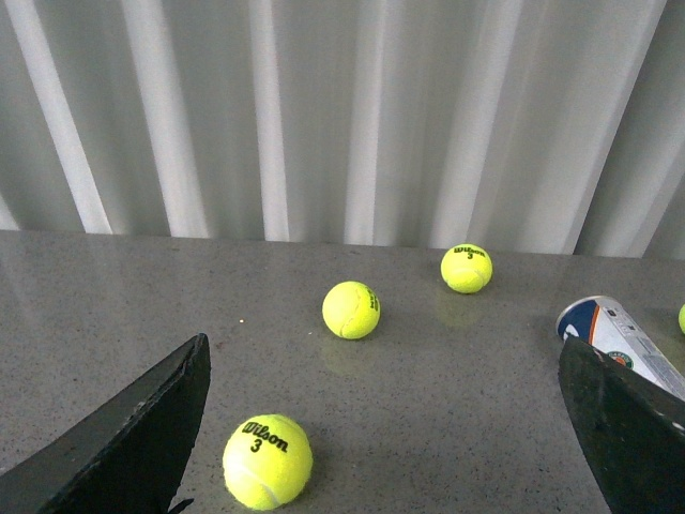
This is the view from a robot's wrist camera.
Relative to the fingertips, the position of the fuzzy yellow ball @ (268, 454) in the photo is lower.
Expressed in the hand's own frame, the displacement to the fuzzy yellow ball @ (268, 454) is 6 cm to the left, 20 cm down and 12 cm forward.
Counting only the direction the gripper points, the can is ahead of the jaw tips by 27 cm.
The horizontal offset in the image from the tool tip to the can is 25 cm to the right.
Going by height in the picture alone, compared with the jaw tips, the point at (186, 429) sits lower.
